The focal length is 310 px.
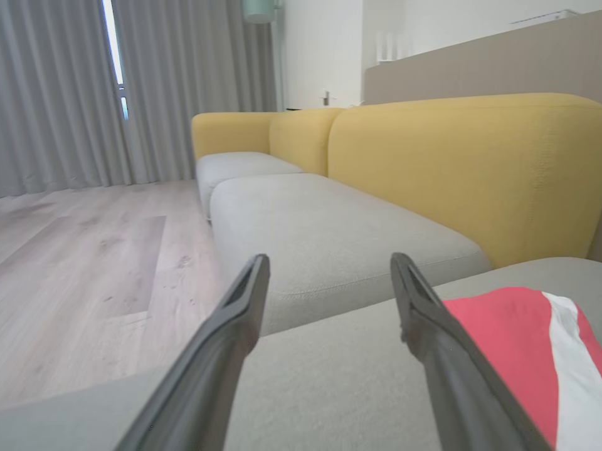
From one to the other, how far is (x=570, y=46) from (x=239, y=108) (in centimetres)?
304.7

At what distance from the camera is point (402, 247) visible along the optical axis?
64.8 cm

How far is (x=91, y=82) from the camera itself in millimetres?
2922

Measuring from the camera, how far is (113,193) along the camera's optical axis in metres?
2.820

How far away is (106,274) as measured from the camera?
135.6 centimetres

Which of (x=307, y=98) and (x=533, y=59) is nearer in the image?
(x=533, y=59)

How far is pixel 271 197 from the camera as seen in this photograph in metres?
1.047

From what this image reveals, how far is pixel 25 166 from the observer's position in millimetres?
2928

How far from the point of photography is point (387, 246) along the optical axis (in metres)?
0.648

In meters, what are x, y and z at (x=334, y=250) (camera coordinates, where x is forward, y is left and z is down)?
(0.636, -0.071, 0.053)

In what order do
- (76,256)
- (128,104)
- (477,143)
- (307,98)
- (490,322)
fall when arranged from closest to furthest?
(490,322) → (477,143) → (76,256) → (307,98) → (128,104)

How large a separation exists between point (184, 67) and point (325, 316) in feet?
10.807

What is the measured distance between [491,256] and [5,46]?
3856mm

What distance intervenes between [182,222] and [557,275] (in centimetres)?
193.2

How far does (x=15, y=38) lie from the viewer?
2.666m

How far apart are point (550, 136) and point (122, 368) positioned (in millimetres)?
1183

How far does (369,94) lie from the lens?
174.3cm

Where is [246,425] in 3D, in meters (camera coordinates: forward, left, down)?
(0.250, 0.046, 0.167)

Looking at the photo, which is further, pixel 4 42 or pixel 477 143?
pixel 4 42

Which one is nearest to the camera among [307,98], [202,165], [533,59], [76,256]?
[533,59]

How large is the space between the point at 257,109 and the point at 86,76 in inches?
60.82

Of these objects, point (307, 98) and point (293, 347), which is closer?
point (293, 347)

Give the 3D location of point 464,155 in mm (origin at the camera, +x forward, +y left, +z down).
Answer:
(780, -432, -185)
